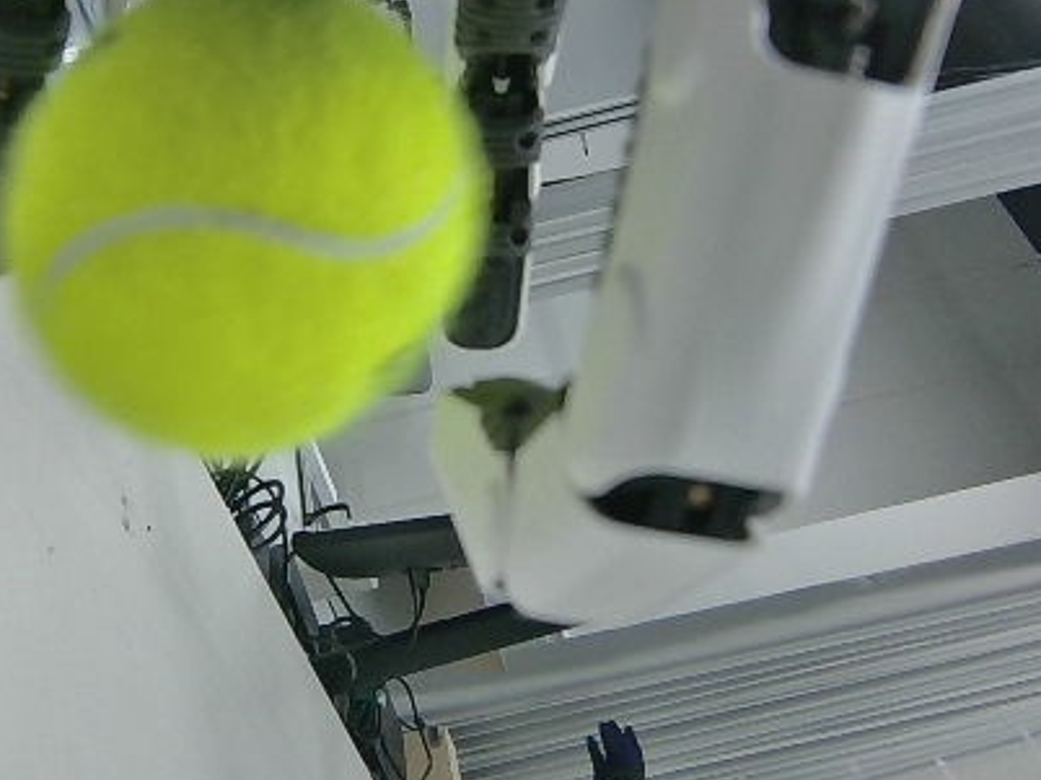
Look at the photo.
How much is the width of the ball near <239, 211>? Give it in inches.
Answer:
Measured across, the ball near <239, 211> comes to 2.1 inches.
